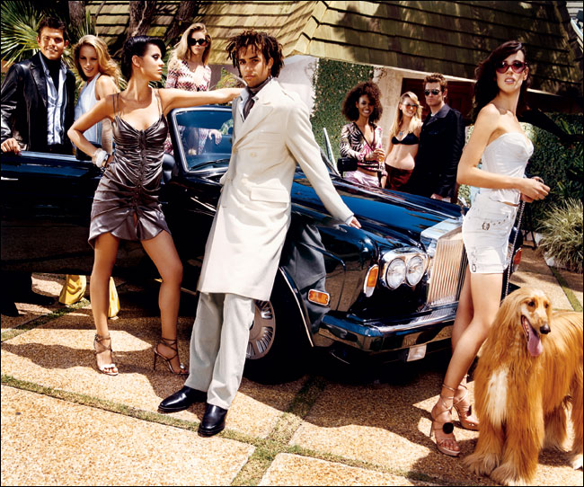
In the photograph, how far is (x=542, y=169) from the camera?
10.5 meters

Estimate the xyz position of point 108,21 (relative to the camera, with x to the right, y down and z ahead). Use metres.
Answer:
(-4.09, -4.95, 13.24)

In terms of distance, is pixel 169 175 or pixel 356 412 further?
pixel 169 175

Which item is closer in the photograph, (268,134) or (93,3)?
(268,134)

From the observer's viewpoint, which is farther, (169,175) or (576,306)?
(576,306)

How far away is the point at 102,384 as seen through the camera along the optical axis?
3.86 meters

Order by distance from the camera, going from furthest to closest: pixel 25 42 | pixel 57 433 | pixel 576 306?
pixel 25 42 > pixel 576 306 > pixel 57 433

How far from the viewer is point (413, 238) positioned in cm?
371

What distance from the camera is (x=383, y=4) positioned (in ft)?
36.7

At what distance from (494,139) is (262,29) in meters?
8.80

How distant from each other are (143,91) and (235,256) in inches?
50.2

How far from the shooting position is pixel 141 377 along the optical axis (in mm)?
4016

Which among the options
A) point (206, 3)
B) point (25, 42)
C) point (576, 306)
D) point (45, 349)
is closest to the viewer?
point (45, 349)

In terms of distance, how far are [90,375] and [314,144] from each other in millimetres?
2145

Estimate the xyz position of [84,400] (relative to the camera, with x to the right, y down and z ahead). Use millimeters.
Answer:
(-1259, 953, 3613)

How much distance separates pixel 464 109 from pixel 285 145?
30.9 feet

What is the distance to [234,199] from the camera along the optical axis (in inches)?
134

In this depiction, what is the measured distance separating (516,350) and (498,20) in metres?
10.6

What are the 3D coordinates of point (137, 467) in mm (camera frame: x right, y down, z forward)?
(-767, 1116, 2959)

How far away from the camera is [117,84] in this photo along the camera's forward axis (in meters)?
4.77

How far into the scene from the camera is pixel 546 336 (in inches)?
116

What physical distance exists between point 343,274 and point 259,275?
0.50 metres

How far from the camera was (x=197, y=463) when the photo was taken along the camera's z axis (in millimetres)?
3033
